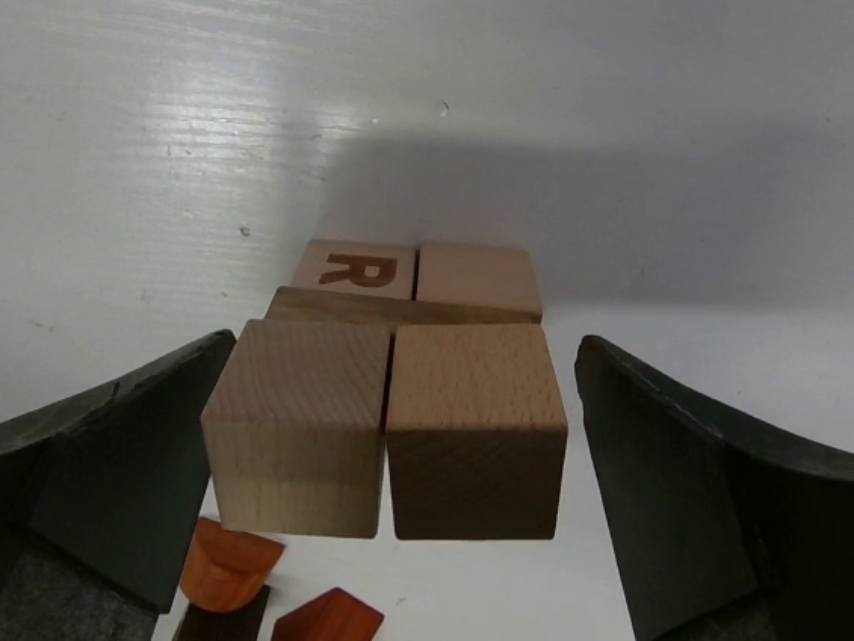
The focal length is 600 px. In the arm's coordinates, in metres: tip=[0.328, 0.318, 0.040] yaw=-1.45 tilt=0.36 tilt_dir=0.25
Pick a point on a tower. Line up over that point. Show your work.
Tower: at (384, 431)
Spot straight below the gripper: (405, 348)
Error right in the picture ≈ 0.001 m
Error up in the picture ≈ 0.014 m, after correcting for the viewing angle (in raw pixels, the point is below the landing spot)
Picture right, in the arm's axes = (cos(yaw), sin(yaw)) = (cos(-1.45), sin(-1.45)) = (0.121, -0.993)
Picture up, in the arm's axes = (-sin(yaw), cos(yaw)) = (0.993, 0.121)
Move = error right * picture right + error up * picture up = 0.001 * (0.121, -0.993) + 0.014 * (0.993, 0.121) = (0.014, 0.001) m
New position = tip + move = (0.328, 0.318) + (0.014, 0.001) = (0.342, 0.319) m
Length of the move = sqrt(0.014^2 + 0.001^2) = 0.014 m
Lined up already (within 0.02 m)? 0.014 < 0.02, so yes
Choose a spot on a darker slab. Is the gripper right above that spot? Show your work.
Darker slab: at (339, 306)
Spot straight below the gripper: (405, 348)
Error right in the picture ≈ -0.013 m
Error up in the picture ≈ 0.019 m
Picture right, in the arm's axes = (cos(yaw), sin(yaw)) = (cos(-1.45), sin(-1.45)) = (0.121, -0.993)
Picture up, in the arm's axes = (-sin(yaw), cos(yaw)) = (0.993, 0.121)
Move = error right * picture right + error up * picture up = -0.013 * (0.121, -0.993) + 0.019 * (0.993, 0.121) = (0.017, 0.015) m
New position = tip + move = (0.328, 0.318) + (0.017, 0.015) = (0.345, 0.333) m
Length of the move = sqrt(0.017^2 + 0.015^2) = 0.023 m
Lined up (within 0.02 m)? 0.023 >= 0.02, so no
